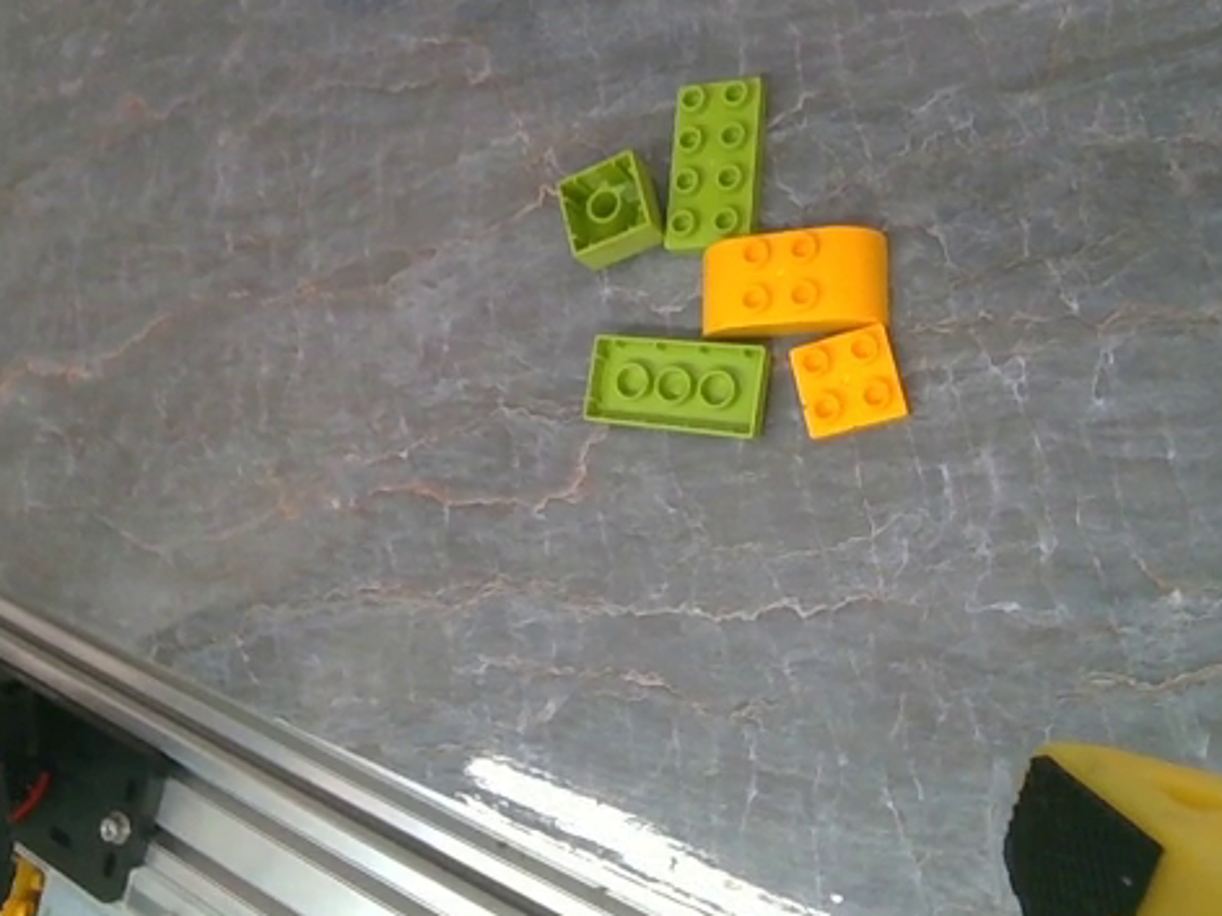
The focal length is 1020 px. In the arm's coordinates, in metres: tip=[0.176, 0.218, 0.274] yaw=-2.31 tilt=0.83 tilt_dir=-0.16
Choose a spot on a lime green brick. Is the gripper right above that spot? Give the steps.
Lime green brick: pixel (652, 382)
Going straight down, the gripper lands at: (931, 673)
Offset right in the picture ~ -0.085 m
Offset up in the picture ~ 0.101 m
Picture right, in the arm's axes = (cos(yaw), sin(yaw)) = (cos(-2.31), sin(-2.31)) = (-0.674, -0.739)
Picture up, in the arm's axes = (-sin(yaw), cos(yaw)) = (0.739, -0.674)
Move = offset right * picture right + offset up * picture up = -0.085 * (-0.674, -0.739) + 0.101 * (0.739, -0.674) = (0.132, -0.005) m
New position = tip + move = (0.176, 0.218) + (0.132, -0.005) = (0.308, 0.213) m
Length of the move = sqrt(0.132**2 + (-0.005)**2) = 0.132 m
Lined up (within 0.02 m)? 0.132 >= 0.02, so no
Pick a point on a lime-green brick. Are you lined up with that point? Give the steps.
Lime-green brick: pixel (611, 208)
Going straight down, the gripper lands at: (931, 673)
Offset right in the picture ~ -0.099 m
Offset up in the picture ~ 0.170 m
Picture right, in the arm's axes = (cos(yaw), sin(yaw)) = (cos(-2.31), sin(-2.31)) = (-0.674, -0.739)
Picture up, in the arm's axes = (-sin(yaw), cos(yaw)) = (0.739, -0.674)
Move = offset right * picture right + offset up * picture up = -0.099 * (-0.674, -0.739) + 0.170 * (0.739, -0.674) = (0.192, -0.041) m
New position = tip + move = (0.176, 0.218) + (0.192, -0.041) = (0.368, 0.177) m
Length of the move = sqrt(0.192**2 + (-0.041)**2) = 0.196 m
Lined up (within 0.02 m)? 0.196 >= 0.02, so no
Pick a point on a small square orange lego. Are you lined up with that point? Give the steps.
Small square orange lego: pixel (847, 377)
Going straight down, the gripper lands at: (931, 673)
Offset right in the picture ~ -0.017 m
Offset up in the picture ~ 0.094 m
Picture right, in the arm's axes = (cos(yaw), sin(yaw)) = (cos(-2.31), sin(-2.31)) = (-0.674, -0.739)
Picture up, in the arm's axes = (-sin(yaw), cos(yaw)) = (0.739, -0.674)
Move = offset right * picture right + offset up * picture up = -0.017 * (-0.674, -0.739) + 0.094 * (0.739, -0.674) = (0.081, -0.051) m
New position = tip + move = (0.176, 0.218) + (0.081, -0.051) = (0.257, 0.167) m
Length of the move = sqrt(0.081**2 + (-0.051)**2) = 0.096 m
Lined up (within 0.02 m)? 0.096 >= 0.02, so no
